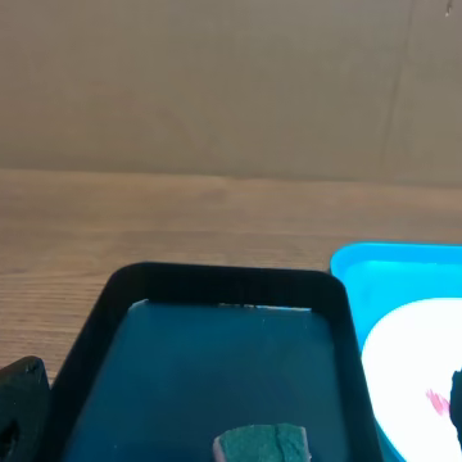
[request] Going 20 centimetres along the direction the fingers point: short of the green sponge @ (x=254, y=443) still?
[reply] no
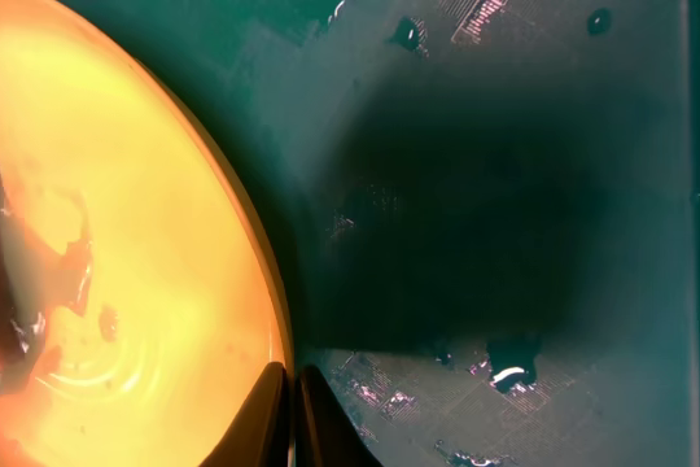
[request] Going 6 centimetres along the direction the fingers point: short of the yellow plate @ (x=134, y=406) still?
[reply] no
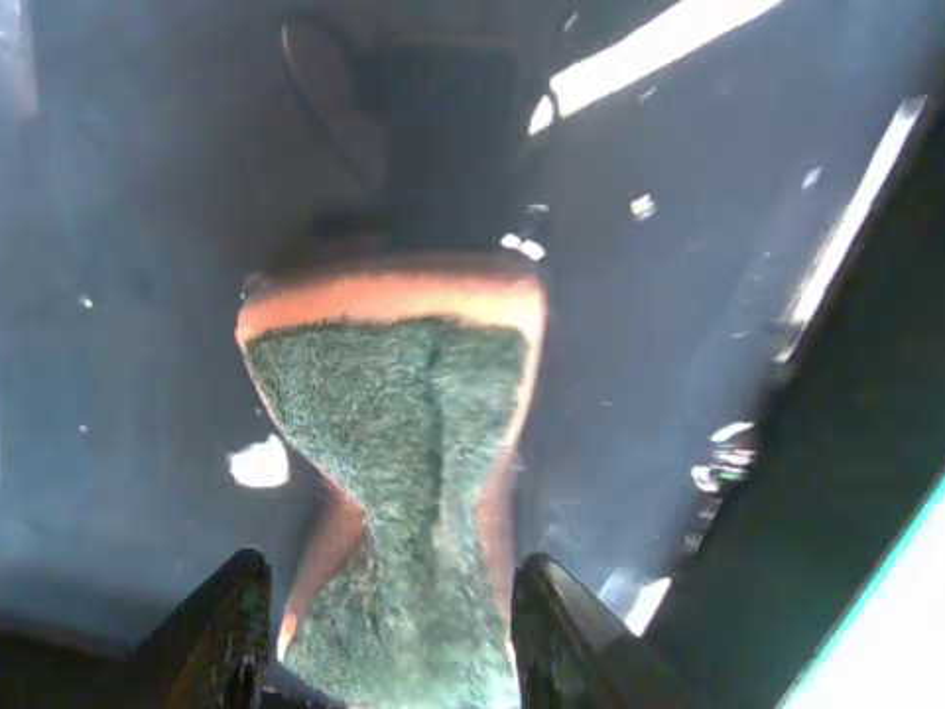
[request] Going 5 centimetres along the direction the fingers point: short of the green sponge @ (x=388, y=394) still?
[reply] no
